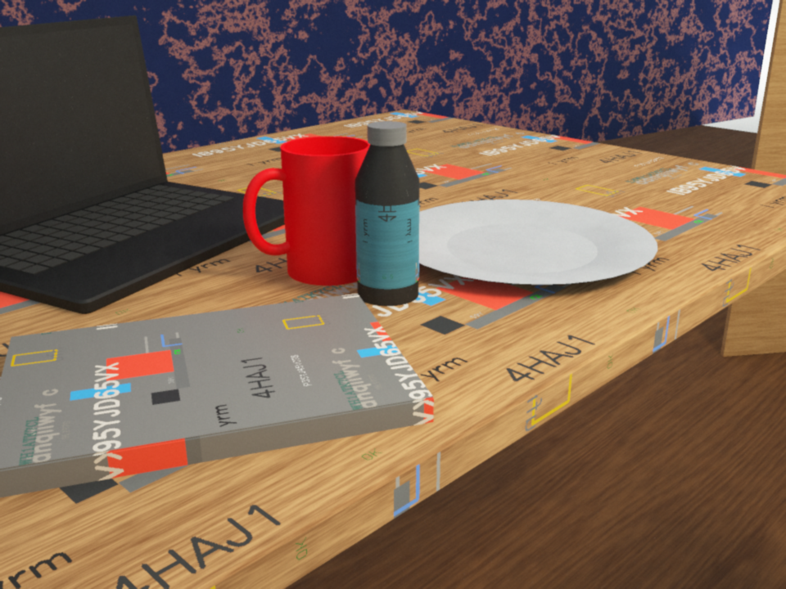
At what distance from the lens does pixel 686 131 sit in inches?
188.66

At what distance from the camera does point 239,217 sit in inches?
33.10

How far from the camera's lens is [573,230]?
2.686 ft

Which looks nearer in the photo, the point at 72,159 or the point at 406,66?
the point at 72,159

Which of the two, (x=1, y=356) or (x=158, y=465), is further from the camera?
(x=1, y=356)

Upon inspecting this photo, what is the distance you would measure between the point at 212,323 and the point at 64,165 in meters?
0.37

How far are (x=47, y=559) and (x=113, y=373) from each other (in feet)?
0.51

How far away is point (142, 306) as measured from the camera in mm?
661

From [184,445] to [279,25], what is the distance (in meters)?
3.16

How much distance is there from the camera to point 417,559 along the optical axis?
1432 millimetres

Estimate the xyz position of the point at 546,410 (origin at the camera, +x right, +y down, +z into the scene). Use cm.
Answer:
(10.2, 7.7, 54.6)

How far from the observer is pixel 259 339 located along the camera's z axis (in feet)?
1.85

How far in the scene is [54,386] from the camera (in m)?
0.51

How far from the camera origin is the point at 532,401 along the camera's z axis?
0.53 m

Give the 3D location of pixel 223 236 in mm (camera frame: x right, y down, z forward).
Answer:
(-161, -56, 785)

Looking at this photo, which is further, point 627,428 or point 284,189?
point 627,428

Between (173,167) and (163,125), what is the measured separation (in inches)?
90.56
